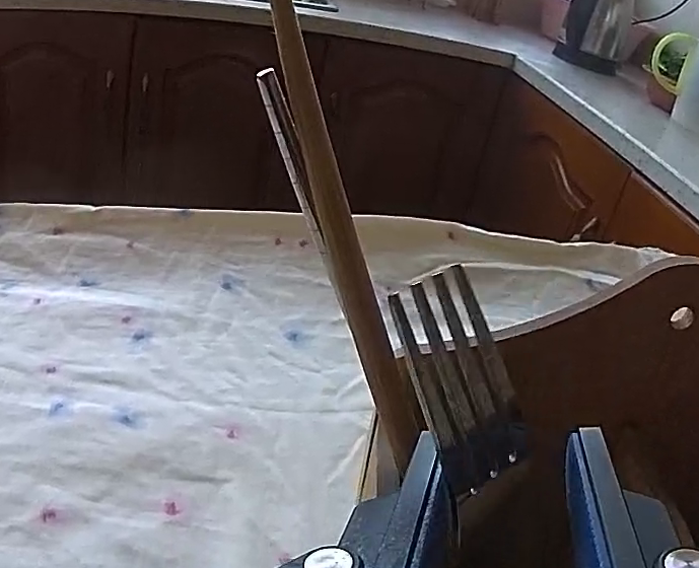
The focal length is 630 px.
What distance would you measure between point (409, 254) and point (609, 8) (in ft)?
3.31

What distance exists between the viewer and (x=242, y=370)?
0.35 m

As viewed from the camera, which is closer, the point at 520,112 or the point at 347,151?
the point at 520,112

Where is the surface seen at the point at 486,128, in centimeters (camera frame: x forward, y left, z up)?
(120.7, -26.6, 31.3)

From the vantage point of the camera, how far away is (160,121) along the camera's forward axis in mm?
1101

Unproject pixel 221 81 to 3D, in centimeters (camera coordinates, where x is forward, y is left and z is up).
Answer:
(108.0, 24.3, 35.8)

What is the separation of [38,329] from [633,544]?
352 millimetres

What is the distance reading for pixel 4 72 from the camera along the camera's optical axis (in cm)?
98.6

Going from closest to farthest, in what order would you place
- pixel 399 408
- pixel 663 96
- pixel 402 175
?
pixel 399 408 → pixel 663 96 → pixel 402 175

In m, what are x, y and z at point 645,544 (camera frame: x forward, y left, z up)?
(0.075, -0.040, -0.037)

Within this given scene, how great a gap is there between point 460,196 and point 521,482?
1163mm

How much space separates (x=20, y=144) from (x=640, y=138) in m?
1.08

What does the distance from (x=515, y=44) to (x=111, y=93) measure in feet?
2.71

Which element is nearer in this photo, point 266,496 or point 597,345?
point 597,345

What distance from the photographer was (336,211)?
115 millimetres

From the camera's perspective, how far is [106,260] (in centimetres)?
40.3

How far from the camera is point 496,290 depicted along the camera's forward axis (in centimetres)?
45.7

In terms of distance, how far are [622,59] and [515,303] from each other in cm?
100.7

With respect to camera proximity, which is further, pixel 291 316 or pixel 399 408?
pixel 291 316

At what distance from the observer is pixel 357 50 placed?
108.8cm

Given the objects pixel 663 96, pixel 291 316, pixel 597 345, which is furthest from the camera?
pixel 663 96

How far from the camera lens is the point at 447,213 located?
4.289 feet

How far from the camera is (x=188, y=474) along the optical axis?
28.5 centimetres
